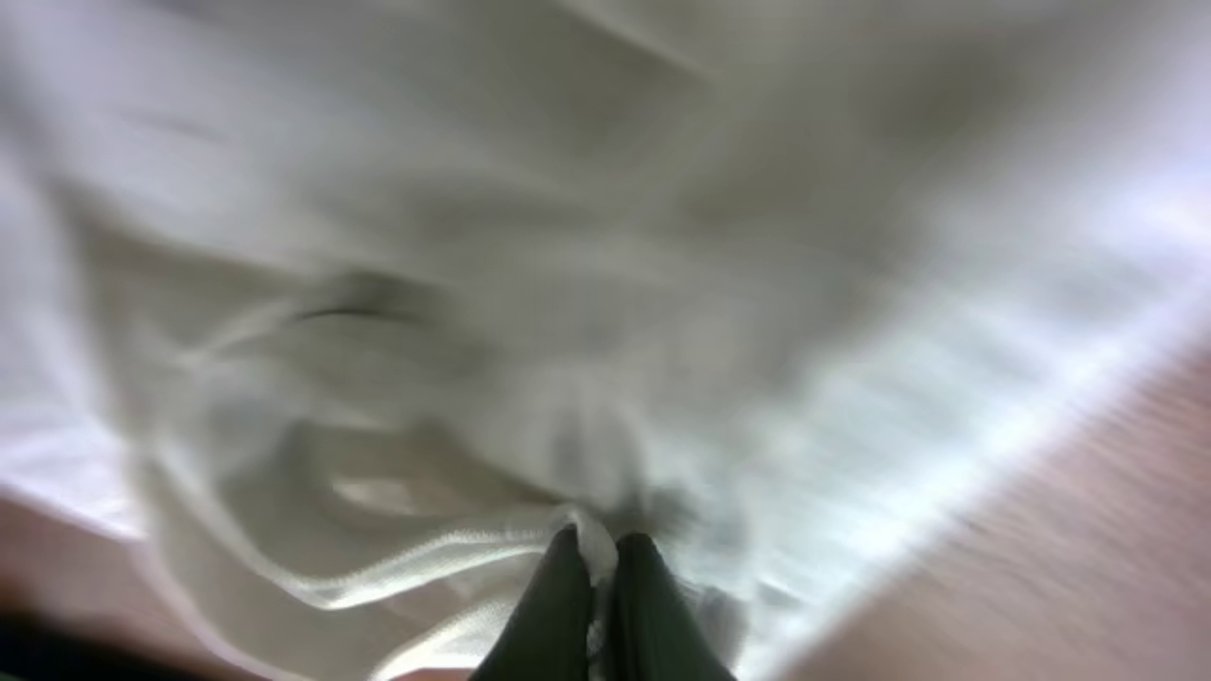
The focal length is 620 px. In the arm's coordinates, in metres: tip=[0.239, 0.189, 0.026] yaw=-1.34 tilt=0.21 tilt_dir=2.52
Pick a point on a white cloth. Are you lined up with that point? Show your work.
White cloth: at (485, 271)
Spot straight below the gripper: (628, 418)
Offset right in the picture ≈ -0.027 m
Offset up in the picture ≈ 0.030 m
Picture right, in the arm's axes = (cos(yaw), sin(yaw)) = (cos(-1.34), sin(-1.34)) = (0.229, -0.973)
Picture up, in the arm's axes = (-sin(yaw), cos(yaw)) = (0.973, 0.229)
Move = offset right × picture right + offset up × picture up = -0.027 × (0.229, -0.973) + 0.030 × (0.973, 0.229) = (0.023, 0.033) m
Target = tip + move = (0.239, 0.189) + (0.023, 0.033) = (0.262, 0.222) m
Distance to move = √(0.023² + 0.033²) = 0.040 m
Lined up (within 0.02 m)? 0.040 ≥ 0.02, so no
